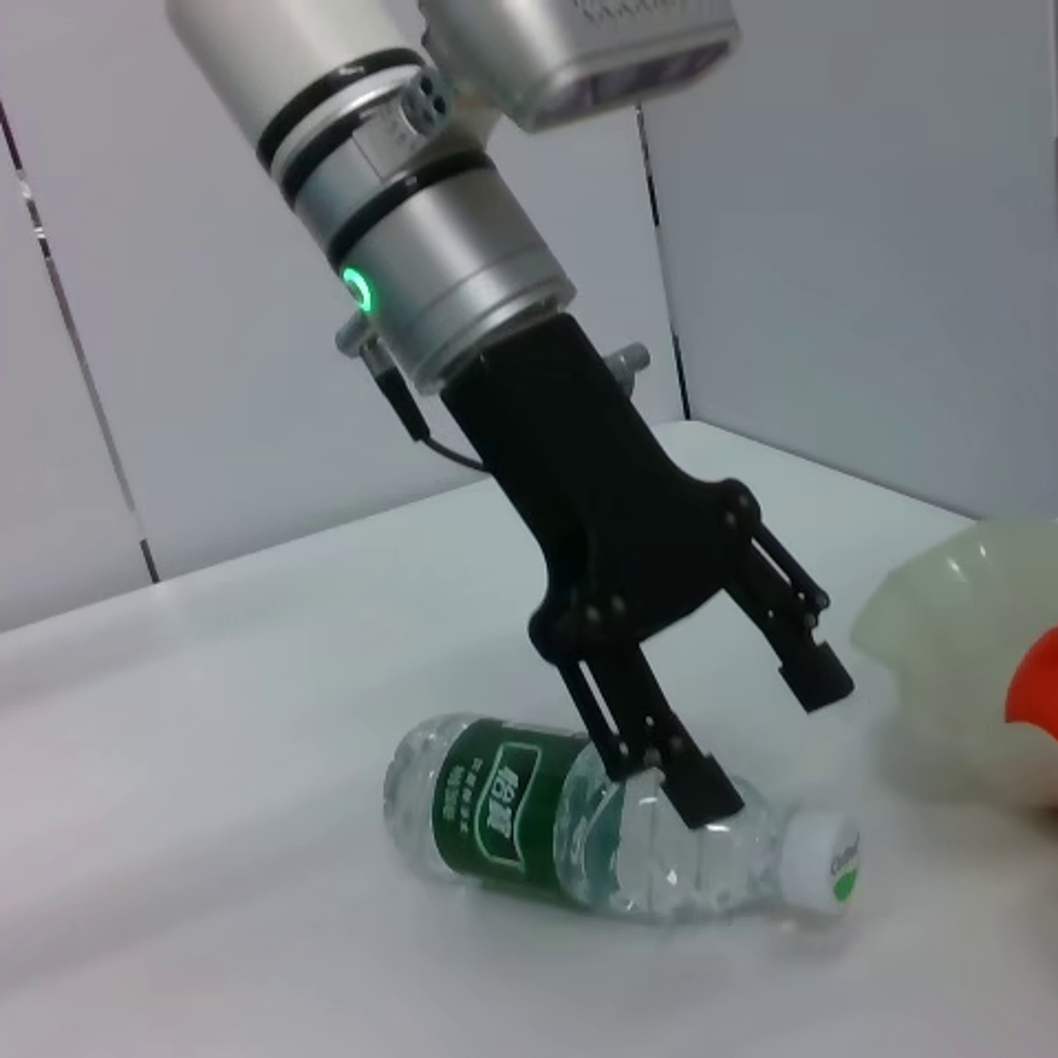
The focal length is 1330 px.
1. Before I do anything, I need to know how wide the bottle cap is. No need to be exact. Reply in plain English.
roughly 3 centimeters
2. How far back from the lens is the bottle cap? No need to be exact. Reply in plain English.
Roughly 43 centimeters from the viewpoint.
